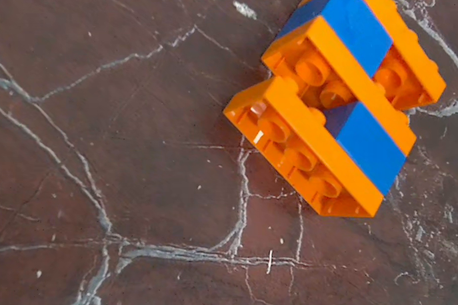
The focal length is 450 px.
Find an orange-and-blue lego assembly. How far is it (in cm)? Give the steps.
Pixel: (325, 120)
Endpoints: (274, 40), (415, 140)
Size in the image = √((415 − 274)² + (140 − 40)²) = 173 px
Real size ≈ 6.8 cm
Depth = focal length × real size ÷ size in the image = 450 × 6.8 ÷ 173 = 17.7 cm
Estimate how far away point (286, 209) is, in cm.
19.3
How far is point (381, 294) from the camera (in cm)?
21.5
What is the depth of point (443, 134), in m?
0.233
